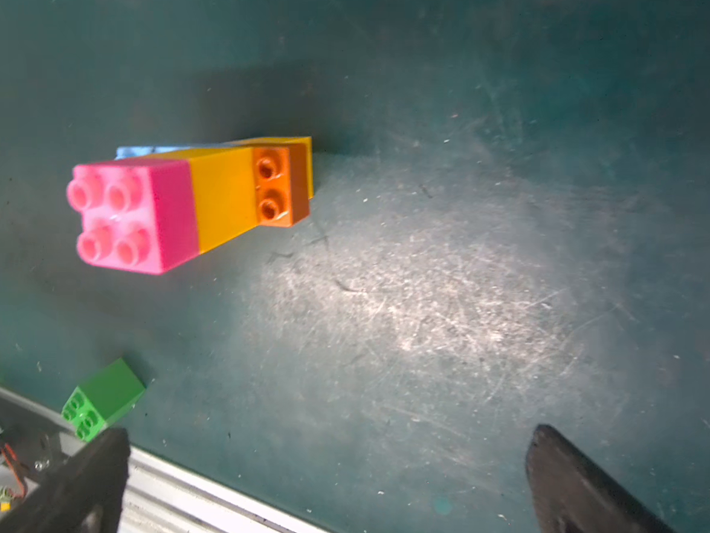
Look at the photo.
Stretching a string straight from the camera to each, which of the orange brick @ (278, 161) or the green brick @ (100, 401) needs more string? the green brick
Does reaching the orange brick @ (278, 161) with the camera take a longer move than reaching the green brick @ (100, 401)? no
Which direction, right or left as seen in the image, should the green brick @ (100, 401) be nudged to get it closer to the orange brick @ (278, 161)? right
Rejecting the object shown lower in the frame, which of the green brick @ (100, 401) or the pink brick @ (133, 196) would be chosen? the pink brick
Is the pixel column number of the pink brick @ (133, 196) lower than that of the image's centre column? yes
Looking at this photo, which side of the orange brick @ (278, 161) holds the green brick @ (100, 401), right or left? left
